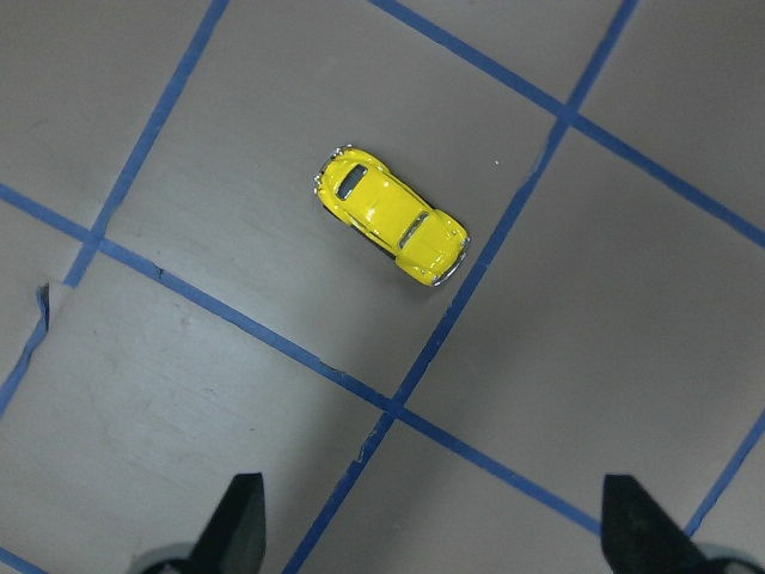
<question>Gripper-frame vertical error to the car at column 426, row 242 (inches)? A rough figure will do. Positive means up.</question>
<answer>3</answer>
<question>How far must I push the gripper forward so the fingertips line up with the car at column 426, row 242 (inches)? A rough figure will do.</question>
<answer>8</answer>
